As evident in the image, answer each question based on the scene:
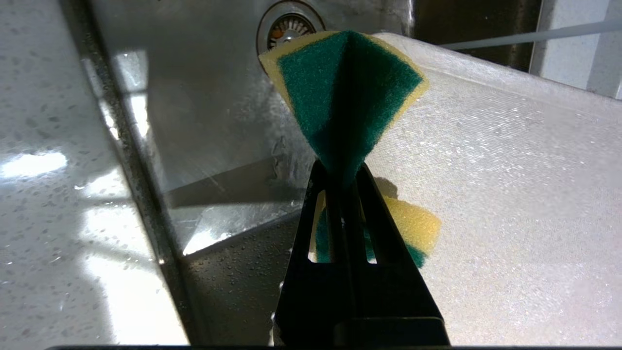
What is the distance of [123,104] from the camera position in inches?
14.68

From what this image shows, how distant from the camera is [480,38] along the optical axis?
48.5 cm

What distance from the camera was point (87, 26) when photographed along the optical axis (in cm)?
34.0

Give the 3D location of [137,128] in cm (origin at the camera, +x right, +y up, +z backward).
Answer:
(-21.4, 6.2, -38.5)

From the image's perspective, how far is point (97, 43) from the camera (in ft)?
1.143

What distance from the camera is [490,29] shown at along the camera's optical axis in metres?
0.472

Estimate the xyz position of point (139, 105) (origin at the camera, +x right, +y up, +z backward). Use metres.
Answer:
(-0.209, 0.090, -0.381)

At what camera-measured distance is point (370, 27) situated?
0.541 m

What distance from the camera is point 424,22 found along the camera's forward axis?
54.3 centimetres

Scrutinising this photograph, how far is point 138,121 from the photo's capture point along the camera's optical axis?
384mm

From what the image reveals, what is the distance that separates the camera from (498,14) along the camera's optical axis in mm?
457
